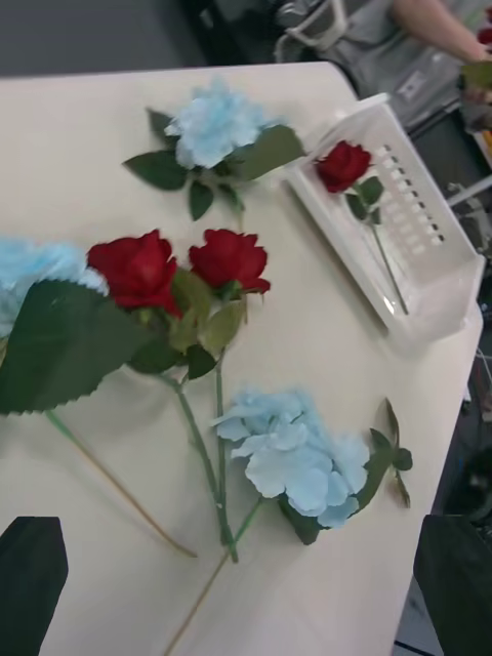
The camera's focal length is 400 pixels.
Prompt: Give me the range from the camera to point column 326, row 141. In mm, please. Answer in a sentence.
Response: The z-distance from the camera to point column 326, row 141 is 611 millimeters.

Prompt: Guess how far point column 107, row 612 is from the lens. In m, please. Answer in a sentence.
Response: From where the picture was taken, point column 107, row 612 is about 0.29 meters away.

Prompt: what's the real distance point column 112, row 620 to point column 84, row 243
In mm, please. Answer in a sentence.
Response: distance from point column 112, row 620 to point column 84, row 243 is roughly 308 millimeters

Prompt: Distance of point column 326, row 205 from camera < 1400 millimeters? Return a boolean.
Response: True

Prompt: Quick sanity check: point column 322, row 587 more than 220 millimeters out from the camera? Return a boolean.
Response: True

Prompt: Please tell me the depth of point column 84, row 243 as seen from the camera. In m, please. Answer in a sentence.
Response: Point column 84, row 243 appears at a camera distance of 0.37 meters.

